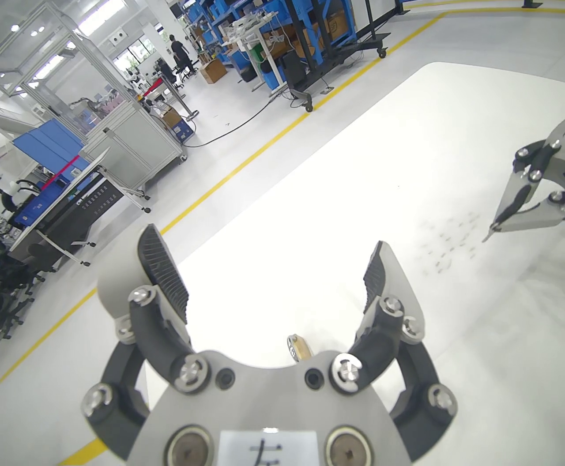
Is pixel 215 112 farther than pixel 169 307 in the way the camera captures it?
Yes

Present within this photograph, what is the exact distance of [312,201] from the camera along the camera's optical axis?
44.5 cm

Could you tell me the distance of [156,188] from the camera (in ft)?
9.439

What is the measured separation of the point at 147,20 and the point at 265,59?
4622mm

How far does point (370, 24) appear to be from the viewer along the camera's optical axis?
7.547 feet

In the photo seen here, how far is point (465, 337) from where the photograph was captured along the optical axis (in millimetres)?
228

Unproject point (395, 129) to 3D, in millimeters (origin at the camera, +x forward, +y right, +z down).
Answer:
(449, 264, -226)

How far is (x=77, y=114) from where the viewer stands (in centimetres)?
233.0

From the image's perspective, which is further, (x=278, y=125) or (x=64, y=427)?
(x=278, y=125)

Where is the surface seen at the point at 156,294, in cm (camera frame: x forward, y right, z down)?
(8.1, -4.6, 2.4)

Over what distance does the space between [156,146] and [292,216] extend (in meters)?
3.020

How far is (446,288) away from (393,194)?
175 mm

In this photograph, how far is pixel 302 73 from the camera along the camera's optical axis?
6.955 feet

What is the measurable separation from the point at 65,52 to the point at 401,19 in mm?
3919

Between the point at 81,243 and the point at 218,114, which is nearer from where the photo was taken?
the point at 81,243

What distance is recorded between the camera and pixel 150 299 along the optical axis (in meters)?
0.078

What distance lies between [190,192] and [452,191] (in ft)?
7.779

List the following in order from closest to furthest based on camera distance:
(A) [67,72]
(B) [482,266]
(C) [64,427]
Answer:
(B) [482,266] < (C) [64,427] < (A) [67,72]

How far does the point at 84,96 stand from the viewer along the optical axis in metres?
2.424

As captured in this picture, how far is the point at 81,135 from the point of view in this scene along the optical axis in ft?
7.770

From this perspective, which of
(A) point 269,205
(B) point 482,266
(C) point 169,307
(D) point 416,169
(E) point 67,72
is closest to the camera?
(C) point 169,307

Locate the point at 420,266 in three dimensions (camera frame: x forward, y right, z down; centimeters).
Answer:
(28.7, 20.3, 4.6)

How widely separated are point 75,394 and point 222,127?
326.8cm
